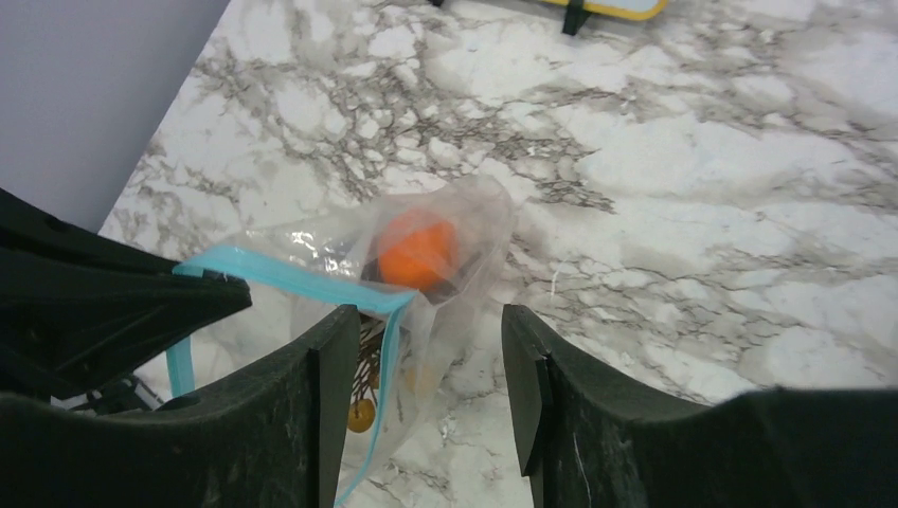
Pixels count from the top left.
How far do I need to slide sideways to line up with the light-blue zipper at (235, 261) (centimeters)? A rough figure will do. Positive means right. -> -9
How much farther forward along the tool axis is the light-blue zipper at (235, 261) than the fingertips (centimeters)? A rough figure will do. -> 4
